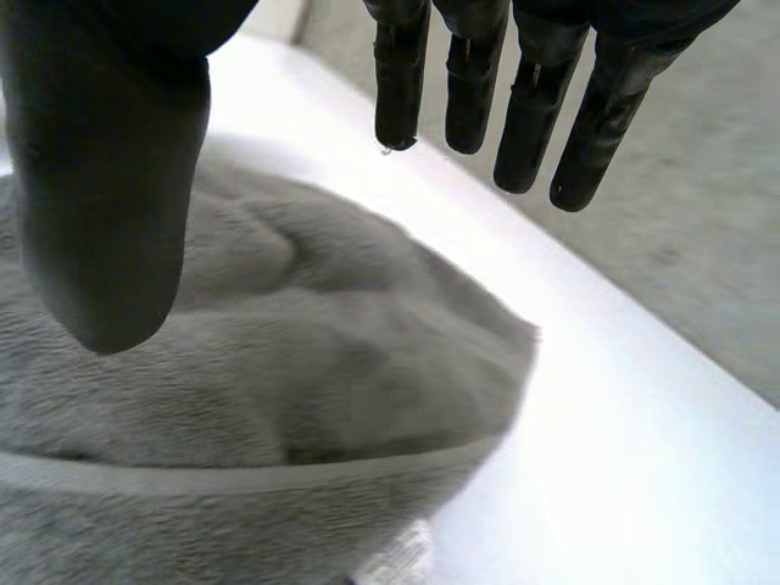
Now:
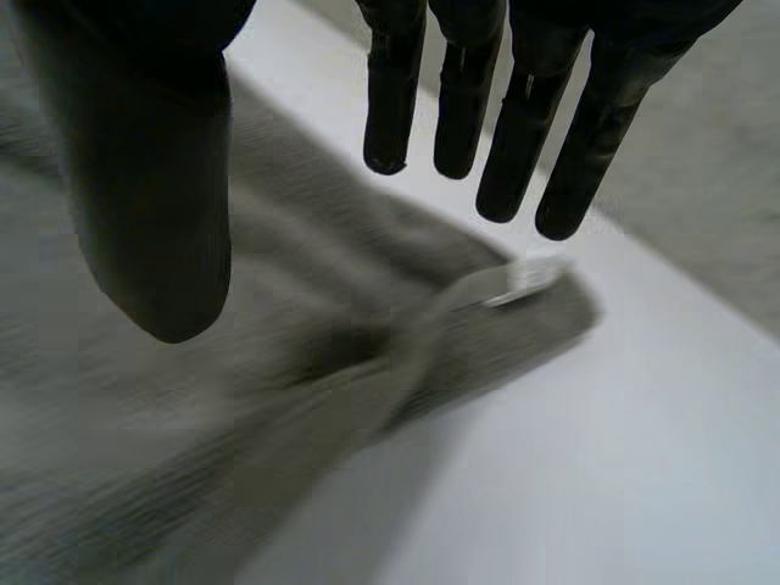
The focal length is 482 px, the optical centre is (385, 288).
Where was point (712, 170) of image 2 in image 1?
[779, 290]
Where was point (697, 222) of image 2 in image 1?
[763, 338]
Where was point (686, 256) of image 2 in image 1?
[751, 370]
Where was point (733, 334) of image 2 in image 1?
out of view
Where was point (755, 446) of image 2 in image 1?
out of view
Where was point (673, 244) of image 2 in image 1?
[737, 357]
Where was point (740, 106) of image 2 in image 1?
out of view
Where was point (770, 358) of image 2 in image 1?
out of view
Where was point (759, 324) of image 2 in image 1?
out of view
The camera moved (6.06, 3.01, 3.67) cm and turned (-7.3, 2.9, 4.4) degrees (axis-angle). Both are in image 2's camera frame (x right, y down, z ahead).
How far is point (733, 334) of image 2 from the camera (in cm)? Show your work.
In image 1: out of view, so can't triangulate
Depth by eye ≈ 52.4 cm
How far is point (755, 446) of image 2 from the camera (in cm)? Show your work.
In image 1: out of view, so can't triangulate
Depth by eye ≈ 36.4 cm
